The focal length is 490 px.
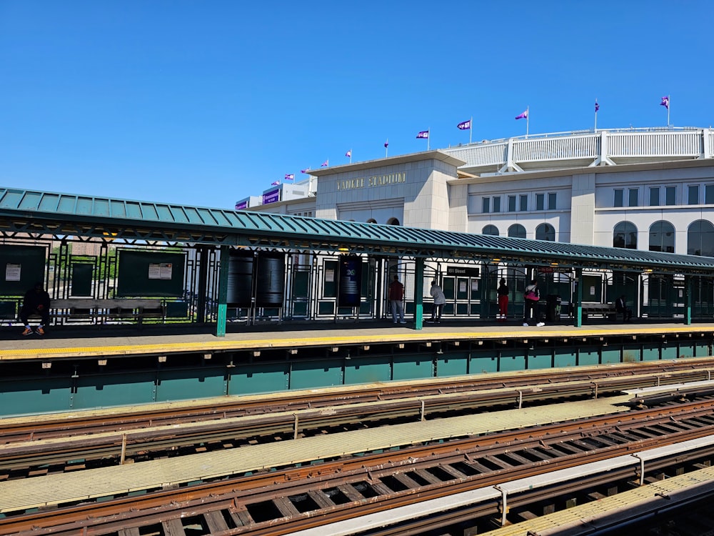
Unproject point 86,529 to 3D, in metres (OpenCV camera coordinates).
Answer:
(-2.94, 2.84, 5.34)

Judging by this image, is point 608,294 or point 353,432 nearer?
point 353,432

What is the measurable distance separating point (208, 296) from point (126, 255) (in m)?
4.16

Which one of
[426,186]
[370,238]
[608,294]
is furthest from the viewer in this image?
[426,186]

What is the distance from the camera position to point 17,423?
9133mm

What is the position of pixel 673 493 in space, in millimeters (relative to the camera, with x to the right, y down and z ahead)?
(4558, 3242, 7078)

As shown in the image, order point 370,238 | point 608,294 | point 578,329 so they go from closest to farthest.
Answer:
point 370,238 < point 578,329 < point 608,294

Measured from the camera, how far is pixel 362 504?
6164 millimetres

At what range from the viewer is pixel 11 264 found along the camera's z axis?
41.9 ft

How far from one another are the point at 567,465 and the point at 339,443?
383cm

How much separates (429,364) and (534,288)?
24.3ft

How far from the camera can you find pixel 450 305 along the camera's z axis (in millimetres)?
22203

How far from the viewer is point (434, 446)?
28.0 feet

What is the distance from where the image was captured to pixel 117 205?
1220 cm

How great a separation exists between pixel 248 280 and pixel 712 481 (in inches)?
480

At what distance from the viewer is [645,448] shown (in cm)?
901

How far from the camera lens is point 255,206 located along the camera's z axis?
75188 millimetres

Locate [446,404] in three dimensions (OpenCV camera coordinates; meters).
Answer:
(2.05, 3.13, 11.26)

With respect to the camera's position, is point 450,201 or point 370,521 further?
point 450,201

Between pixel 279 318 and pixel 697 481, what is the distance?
1233 centimetres

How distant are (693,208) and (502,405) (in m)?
32.7

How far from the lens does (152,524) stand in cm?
584

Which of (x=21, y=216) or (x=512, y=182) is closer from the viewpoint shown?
(x=21, y=216)
